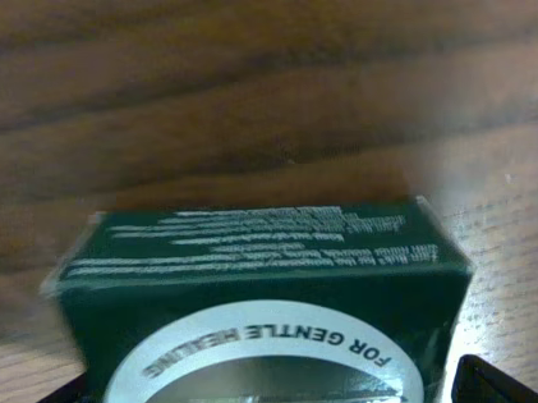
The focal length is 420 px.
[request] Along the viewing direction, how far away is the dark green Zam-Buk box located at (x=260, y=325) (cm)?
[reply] 6.2cm
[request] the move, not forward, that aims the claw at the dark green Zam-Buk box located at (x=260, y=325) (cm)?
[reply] left by 0.3cm / up by 3.2cm
